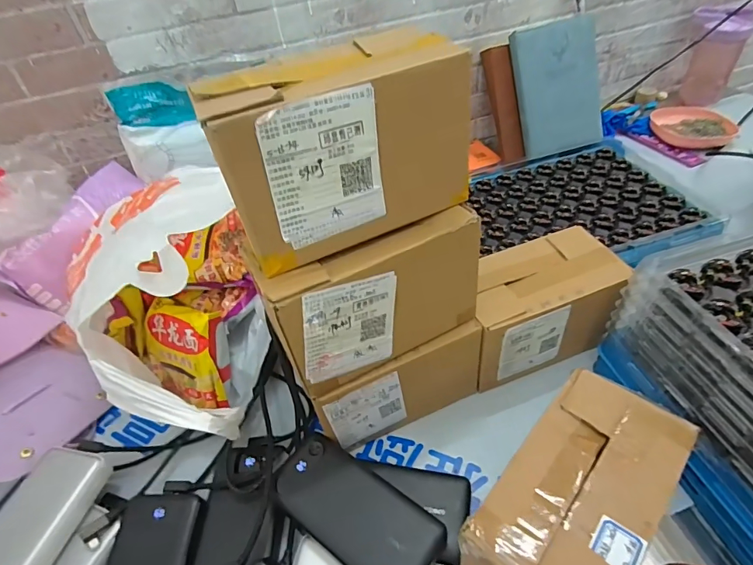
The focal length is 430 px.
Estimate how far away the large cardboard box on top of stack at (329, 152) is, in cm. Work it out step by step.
Opposite edges: (210, 149), (470, 51)
Physical span: about 21.0 cm
Span in pixels = sqrt((470 - 210)^2 + (149 - 51)^2) = 278 px
Distance = focal length * physical span / span in pixels = 430 * 21.0 / 278 = 32.5 cm
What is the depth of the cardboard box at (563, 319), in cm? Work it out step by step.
Opposite edges: (481, 327), (630, 267)
Physical span: about 18.3 cm
Span in pixels = sqrt((630 - 481)^2 + (327 - 267)^2) = 161 px
Distance = focal length * physical span / span in pixels = 430 * 18.3 / 161 = 48.9 cm
